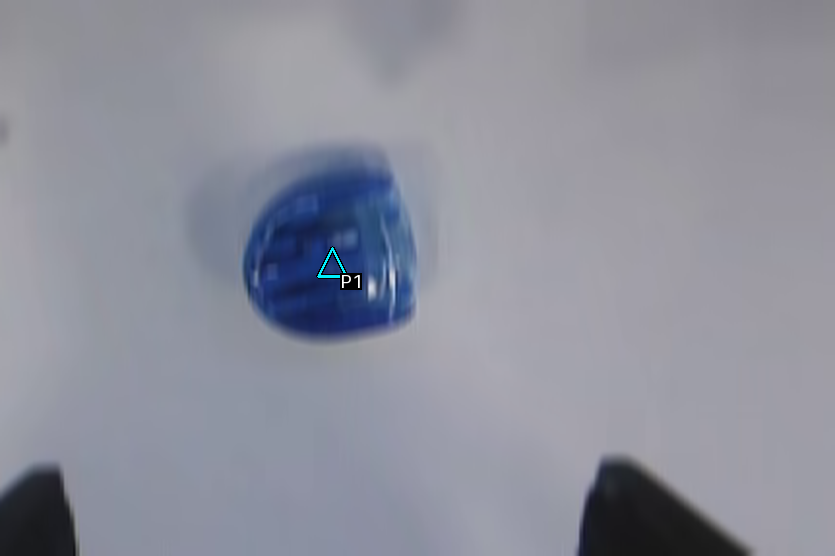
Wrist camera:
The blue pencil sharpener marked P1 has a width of 4.0 centimetres.
